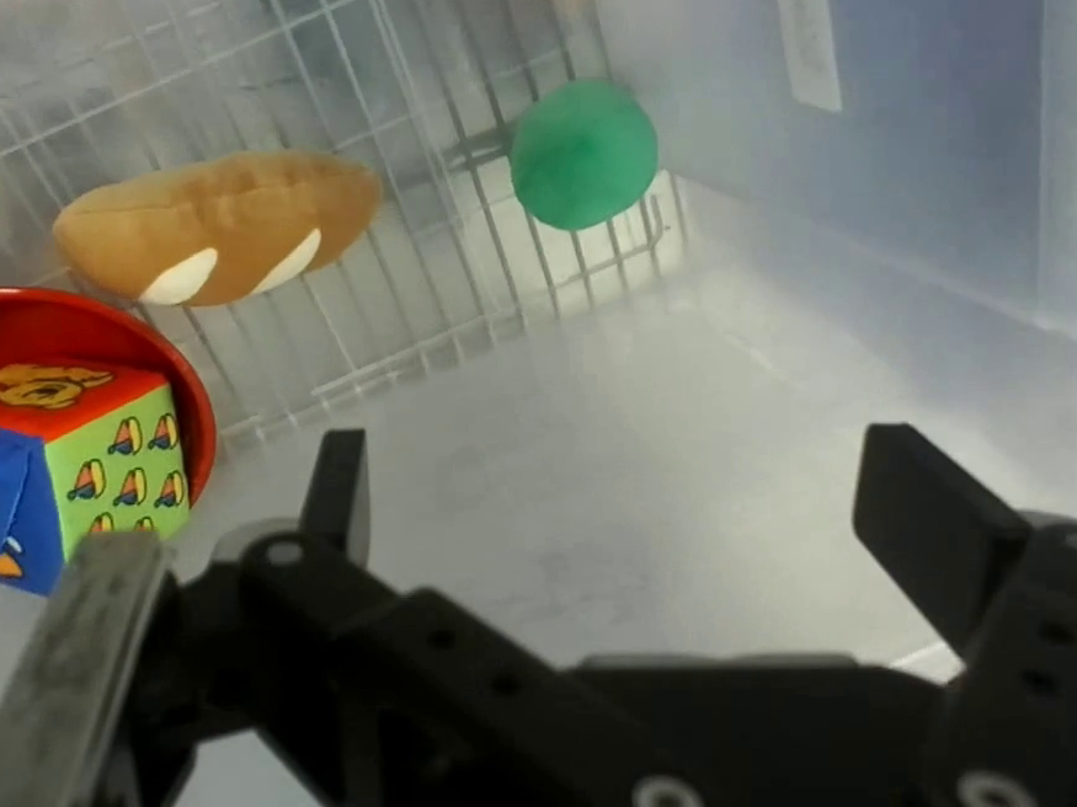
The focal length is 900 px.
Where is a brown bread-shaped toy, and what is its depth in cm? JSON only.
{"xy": [220, 224], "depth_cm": 39.0}
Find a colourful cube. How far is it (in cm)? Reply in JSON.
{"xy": [116, 463], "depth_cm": 39.6}
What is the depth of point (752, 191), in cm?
38.6
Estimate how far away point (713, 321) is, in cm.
47.0
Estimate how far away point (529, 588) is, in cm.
40.3
